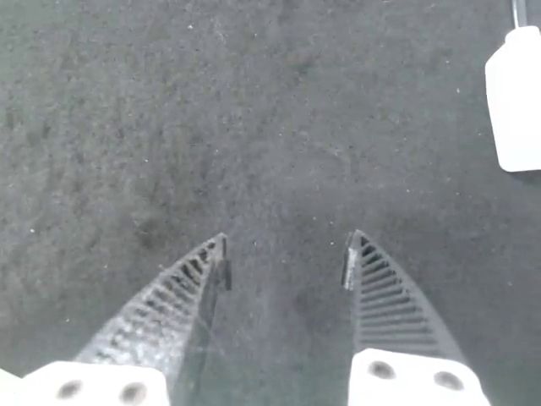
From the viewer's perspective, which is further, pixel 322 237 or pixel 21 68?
pixel 21 68

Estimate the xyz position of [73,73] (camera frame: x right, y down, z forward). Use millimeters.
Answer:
(-90, -58, 181)

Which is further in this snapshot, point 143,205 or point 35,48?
point 35,48

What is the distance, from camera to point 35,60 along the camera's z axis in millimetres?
185

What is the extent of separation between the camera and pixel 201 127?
0.169 metres

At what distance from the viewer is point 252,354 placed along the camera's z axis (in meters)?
0.148

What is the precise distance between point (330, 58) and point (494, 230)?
96 millimetres

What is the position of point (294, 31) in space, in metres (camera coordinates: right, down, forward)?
(0.013, -0.074, 0.173)

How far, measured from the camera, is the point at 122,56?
180mm

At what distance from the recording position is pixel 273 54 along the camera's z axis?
172mm

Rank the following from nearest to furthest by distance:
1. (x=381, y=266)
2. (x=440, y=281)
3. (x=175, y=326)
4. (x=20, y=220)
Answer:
(x=175, y=326) < (x=381, y=266) < (x=440, y=281) < (x=20, y=220)

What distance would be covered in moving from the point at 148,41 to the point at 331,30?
0.278 feet

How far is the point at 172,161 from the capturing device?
16.7cm

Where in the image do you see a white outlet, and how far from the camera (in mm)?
(516, 101), 146 mm

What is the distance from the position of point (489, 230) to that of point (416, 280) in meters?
0.034

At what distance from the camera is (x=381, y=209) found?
6.04 inches

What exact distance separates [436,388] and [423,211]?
0.295 ft

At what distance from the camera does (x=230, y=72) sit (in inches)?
6.79
